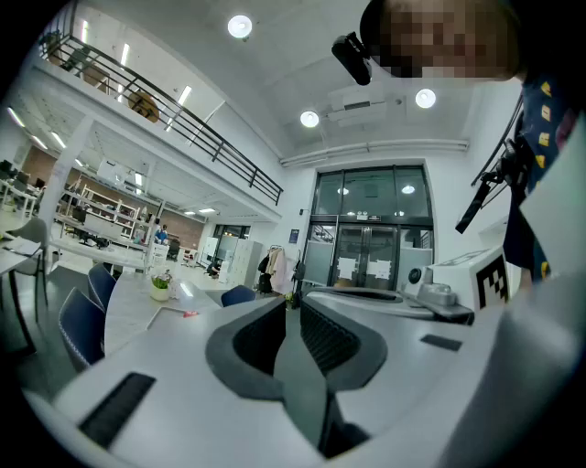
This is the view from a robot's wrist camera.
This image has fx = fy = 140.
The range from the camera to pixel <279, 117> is 3.7 m.
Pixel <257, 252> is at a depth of 4.7 m.
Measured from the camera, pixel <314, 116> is 3.2 m away.
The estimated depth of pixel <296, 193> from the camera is 4.8 m.
